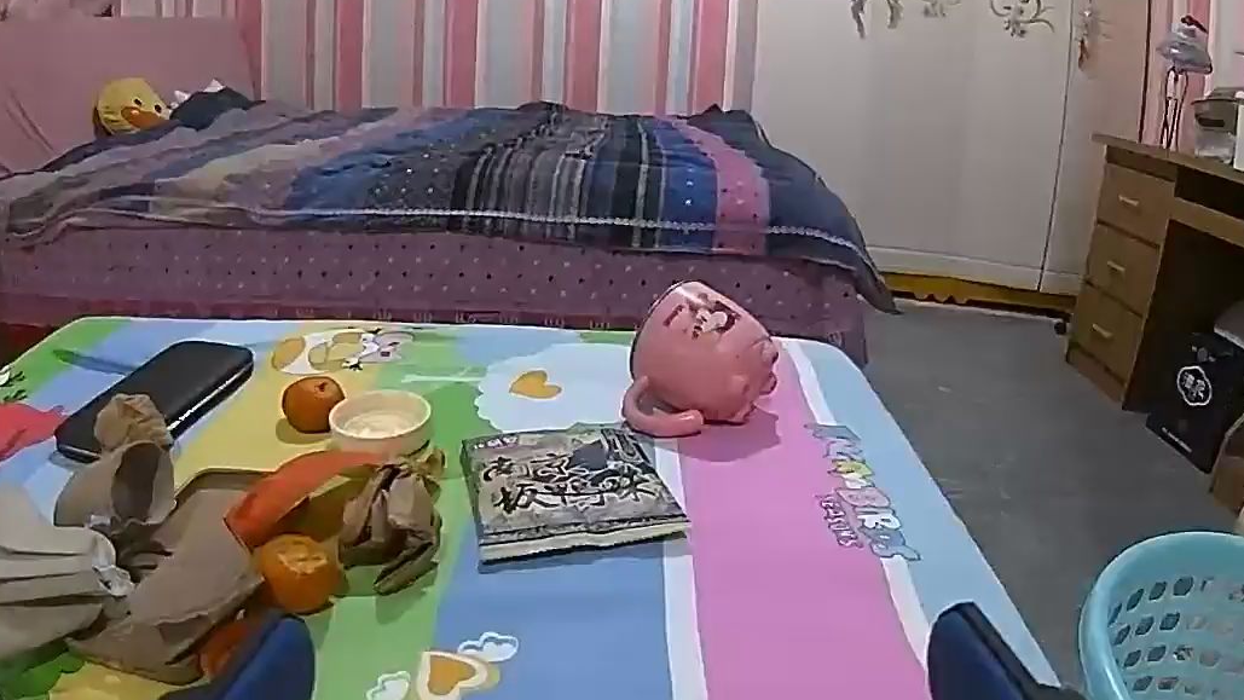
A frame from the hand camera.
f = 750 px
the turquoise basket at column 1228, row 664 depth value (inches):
12.7
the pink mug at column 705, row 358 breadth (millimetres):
85
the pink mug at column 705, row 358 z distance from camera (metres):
0.443
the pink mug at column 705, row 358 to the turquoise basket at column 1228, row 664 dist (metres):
0.396
